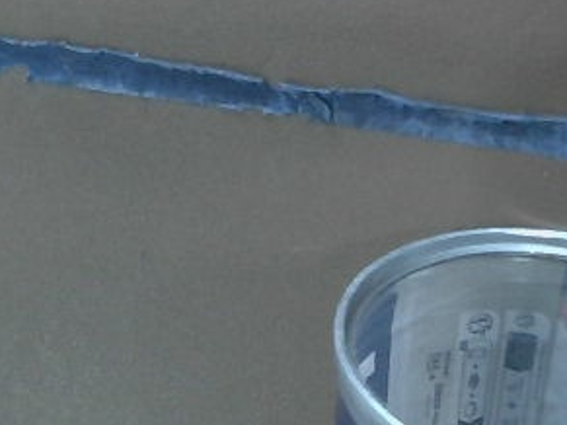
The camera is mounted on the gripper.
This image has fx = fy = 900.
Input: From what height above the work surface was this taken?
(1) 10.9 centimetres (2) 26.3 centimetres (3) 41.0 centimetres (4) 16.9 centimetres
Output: 4
